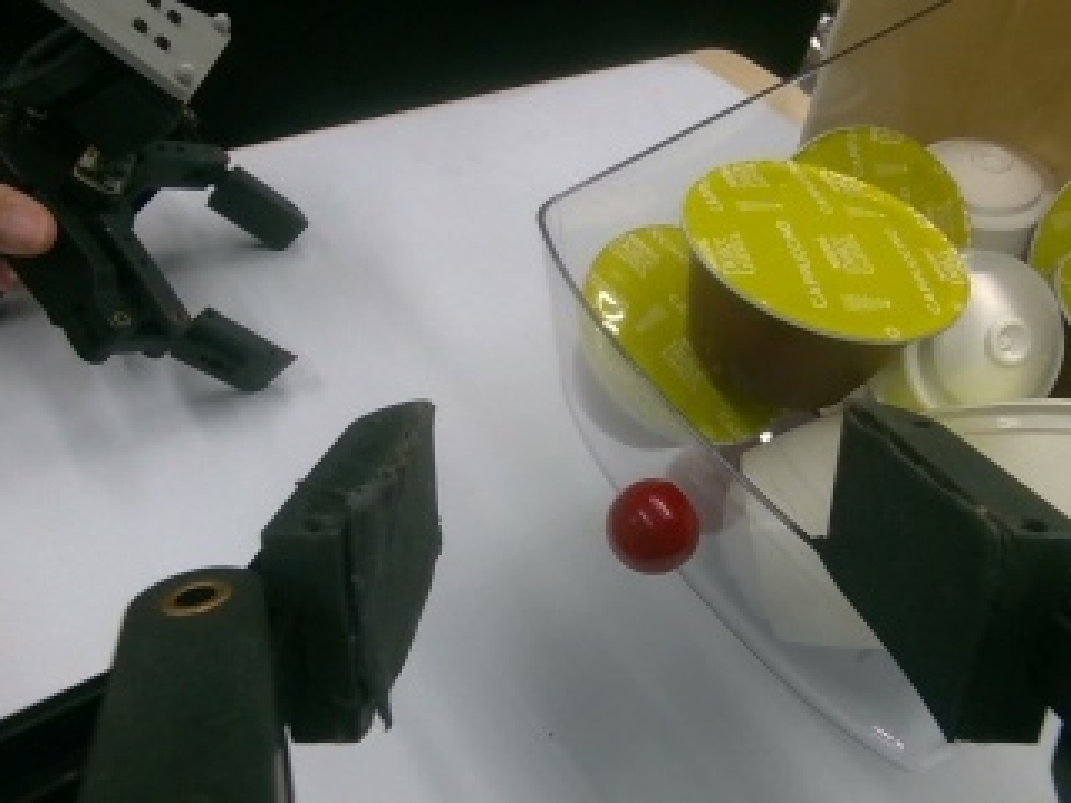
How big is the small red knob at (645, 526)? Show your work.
True size ≈ 1.7 cm
Endpoints: (607, 526), (701, 526)
Size in the image = 701 - 607 = 94 px
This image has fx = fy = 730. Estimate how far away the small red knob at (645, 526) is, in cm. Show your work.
Depth = focal length · true size / size in the image = 730 · 1.7 / 94 = 13.2 cm
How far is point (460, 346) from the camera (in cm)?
32.2
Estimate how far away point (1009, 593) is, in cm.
6.8
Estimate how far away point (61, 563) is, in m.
0.236
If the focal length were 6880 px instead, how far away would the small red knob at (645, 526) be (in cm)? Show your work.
Depth = focal length · true size / size in the image = 6880 · 1.7 / 94 = 124.4 cm
